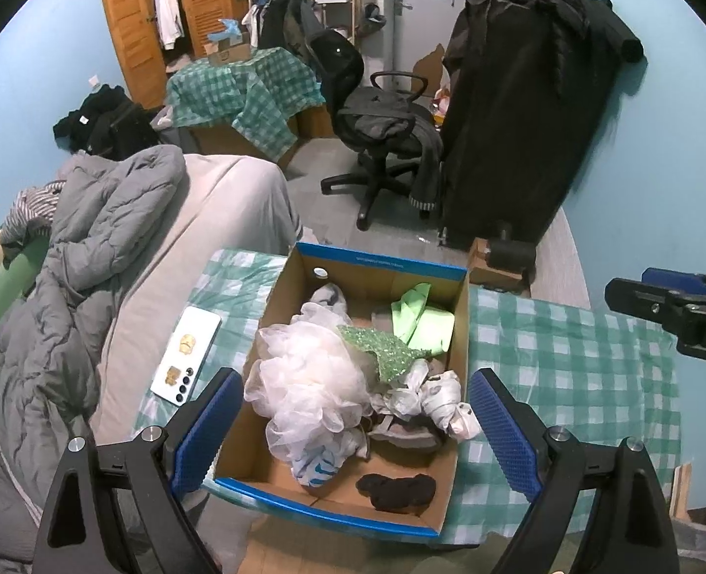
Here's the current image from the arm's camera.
Tell me how far into the scene the green sparkly cloth @ column 381, row 353 sits, measured from the camera. (Unit: centimeters) Use a full sentence. Answer: The distance from the camera to the green sparkly cloth @ column 381, row 353 is 29.3 centimeters.
I'd like the distance from the camera to the black sock @ column 396, row 491. (Unit: centimeters) Use a full sentence. Answer: The black sock @ column 396, row 491 sits 28.1 centimeters from the camera.
The surface at column 348, row 378 — depth, in centimeters? Use a full sentence. Answer: The range from the camera to the surface at column 348, row 378 is 29.3 centimeters.
Need the farther of the light green cloth @ column 425, row 320 and the surface at column 534, row 225 from the camera. Use a full sentence. Answer: Of the light green cloth @ column 425, row 320 and the surface at column 534, row 225, the more distant from the viewpoint is the surface at column 534, row 225.
How much distance separates the camera from the cardboard box @ column 381, row 269, in centimeters? Use a full sentence. Answer: The range from the camera to the cardboard box @ column 381, row 269 is 39.2 centimeters.
depth from camera for the surface at column 101, row 363
(Unit: centimeters) Use a full sentence. Answer: From where the picture was taken, the surface at column 101, row 363 is about 64.8 centimeters away.
Which is farther from the spot the photo was taken from, the white phone @ column 187, row 356 or the surface at column 149, row 153? Use a full sentence. Answer: In this photo, of the white phone @ column 187, row 356 and the surface at column 149, row 153, the more distant one is the surface at column 149, row 153.
From the camera, how far is the surface at column 168, row 166, in centimeters? Use a full sentence. Answer: The distance between the camera and the surface at column 168, row 166 comes out to 88.4 centimeters.
